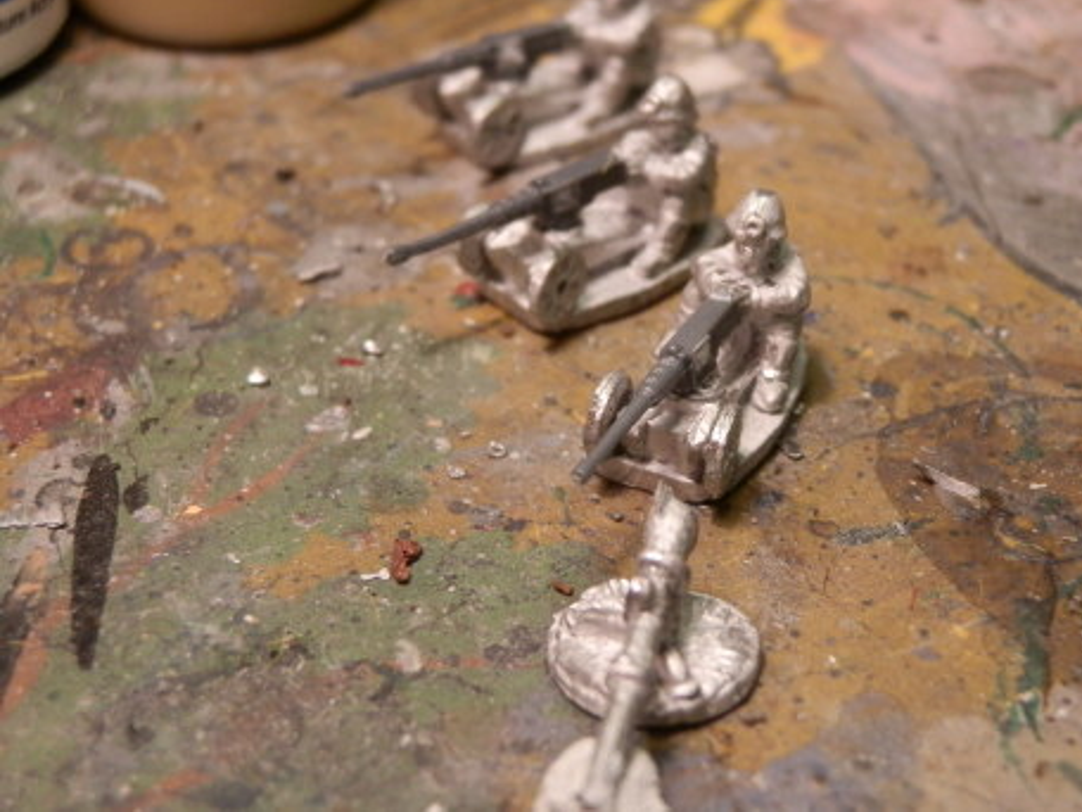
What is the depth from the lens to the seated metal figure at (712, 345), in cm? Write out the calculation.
Edge pixels: (783, 203), (576, 473)
Physical size across the line of sight ~ 1.9 cm
Size in pixels = sqrt((783 - 576)**2 + (473 - 203)**2) = 340 px
Focal length ~ 2240 px
Distance = focal length * physical size / size in pixels = 2240 * 1.9 / 340 = 12.5 cm
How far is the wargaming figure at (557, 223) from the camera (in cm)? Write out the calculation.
Edge pixels: (390, 264), (680, 80)
Physical size across the line of sight ~ 2.2 cm
Size in pixels = sqrt((680 - 390)**2 + (264 - 80)**2) = 343 px
Distance = focal length * physical size / size in pixels = 2240 * 2.2 / 343 = 14.4 cm
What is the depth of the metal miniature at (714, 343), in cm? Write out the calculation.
Edge pixels: (782, 204), (575, 474)
Physical size across the line of sight ~ 1.9 cm
Size in pixels = sqrt((782 - 575)**2 + (474 - 204)**2) = 340 px
Distance = focal length * physical size / size in pixels = 2240 * 1.9 / 340 = 12.5 cm
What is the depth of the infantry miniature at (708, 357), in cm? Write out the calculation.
Edge pixels: (783, 206), (576, 474)
Physical size across the line of sight ~ 1.9 cm
Size in pixels = sqrt((783 - 576)**2 + (474 - 206)**2) = 339 px
Distance = focal length * physical size / size in pixels = 2240 * 1.9 / 339 = 12.6 cm
